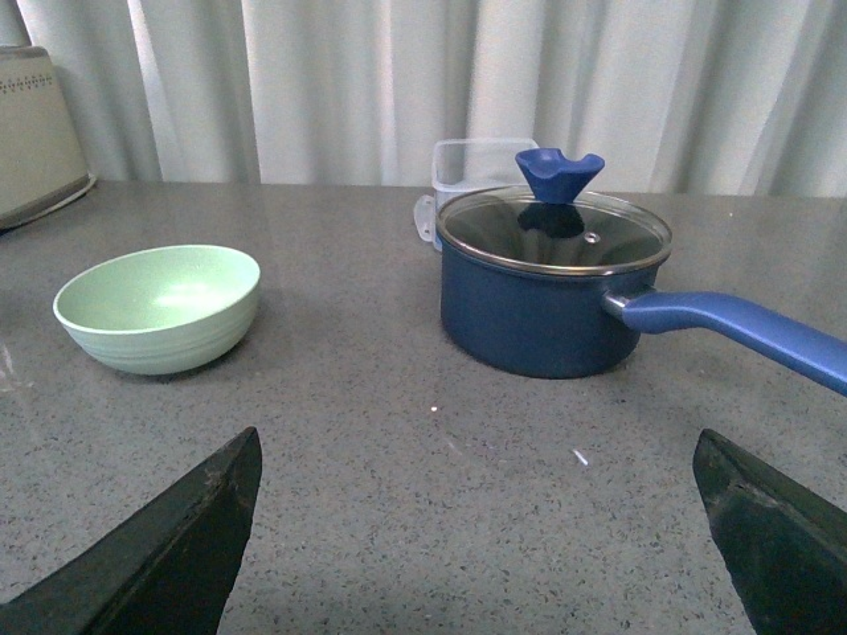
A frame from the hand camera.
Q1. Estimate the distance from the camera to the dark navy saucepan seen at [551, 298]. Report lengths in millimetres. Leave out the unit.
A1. 336

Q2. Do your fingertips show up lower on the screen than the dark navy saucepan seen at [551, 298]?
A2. yes

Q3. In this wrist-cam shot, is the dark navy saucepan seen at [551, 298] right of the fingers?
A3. yes

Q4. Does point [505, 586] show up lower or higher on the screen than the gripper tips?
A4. lower

